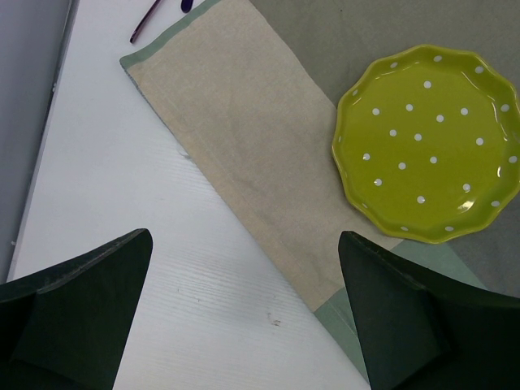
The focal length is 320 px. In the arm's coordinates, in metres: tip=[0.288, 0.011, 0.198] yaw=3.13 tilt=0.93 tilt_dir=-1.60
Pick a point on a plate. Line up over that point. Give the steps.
Plate: at (431, 154)
Spot straight below the gripper: (249, 225)
Offset right in the picture ≈ 0.188 m
Offset up in the picture ≈ 0.073 m
Picture right, in the arm's axes = (cos(yaw), sin(yaw)) = (cos(3.13), sin(3.13)) = (-1.000, 0.012)
Picture up, in the arm's axes = (-sin(yaw), cos(yaw)) = (-0.012, -1.000)
Move = offset right × picture right + offset up × picture up = 0.188 × (-1.000, 0.012) + 0.073 × (-0.012, -1.000) = (-0.189, -0.071) m
Goal = tip + move = (0.288, 0.011) + (-0.189, -0.071) = (0.099, -0.060) m
Distance to move = √((-0.189)² + (-0.071)²) = 0.202 m
Already lined up (within 0.02 m)? 0.202 ≥ 0.02, so no
